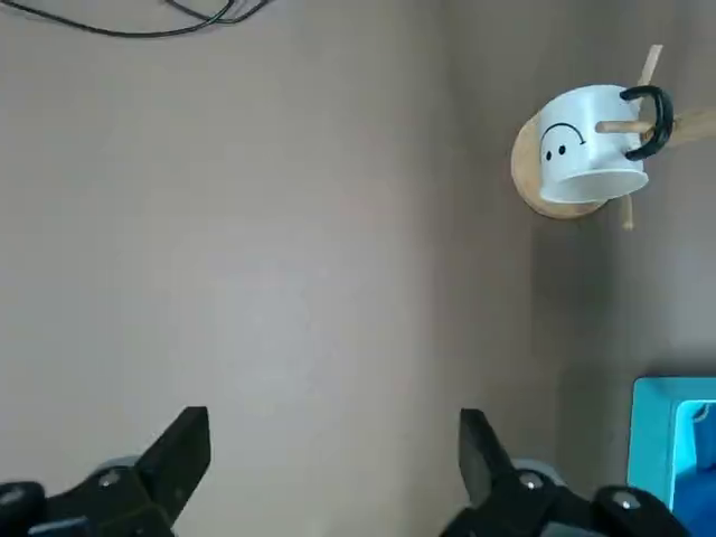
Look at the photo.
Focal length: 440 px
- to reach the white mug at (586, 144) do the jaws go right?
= Yes.
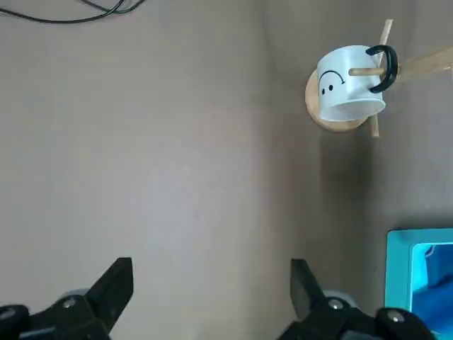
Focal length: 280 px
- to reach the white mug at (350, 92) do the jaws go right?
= Yes.
